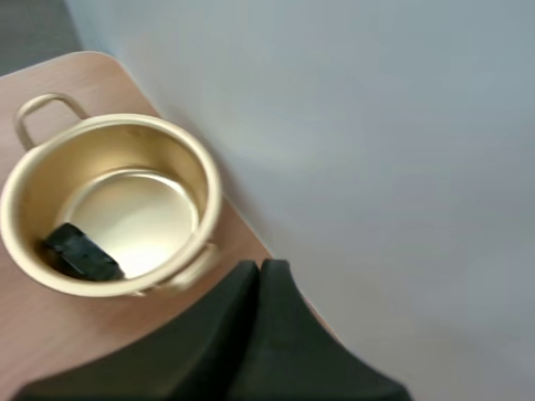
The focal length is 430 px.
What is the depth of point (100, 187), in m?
0.421
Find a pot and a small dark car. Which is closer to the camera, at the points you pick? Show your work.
Pot: pixel (111, 206), depth ~ 41.3 cm
Small dark car: pixel (82, 253), depth ~ 32.6 cm
Compare the depths: 32.6 < 41.3
Closer to the camera: small dark car
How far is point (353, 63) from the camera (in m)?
0.189
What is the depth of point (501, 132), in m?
0.146
